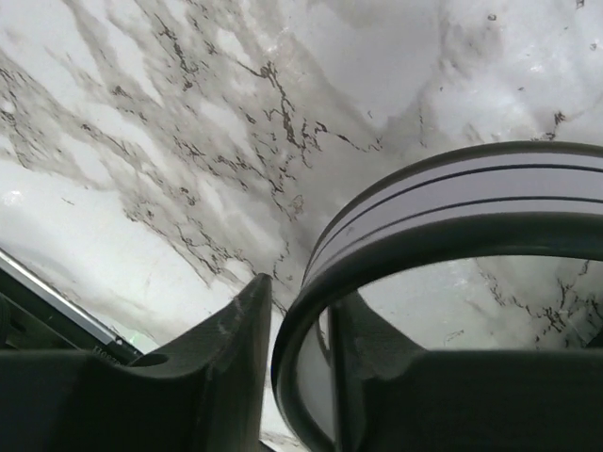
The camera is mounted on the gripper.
From the camera's point of view, is pixel (446,137) or pixel (124,259) farther away? Use a full sentence. Given pixel (124,259) and pixel (446,137), the farther one from the lens is pixel (124,259).
Is the separation between pixel (208,168) and the camera under 80 millimeters? Nope.
distance camera pixel (142,226)
Give it in mm. Use a full sentence. The estimated depth of pixel (142,226) from the camera is 177 millimeters.
Work out how far pixel (105,131) is from the camera's viewpoint. Give it in mm. Use a full sentence. The distance between the lens and pixel (105,131) is 156 millimeters.
distance from camera to pixel (134,273) (mm)? Use a full sentence. Looking through the camera, pixel (134,273) is about 193 millimeters away.
Q: distance between pixel (259,201) and pixel (134,273) (mm)? Use a full sentence. The straight-line distance between pixel (259,201) and pixel (134,273) is 77 millimeters.
What's the camera's distance to pixel (259,201) (mm)? Use a full sentence. The camera is separated from pixel (259,201) by 159 millimeters.
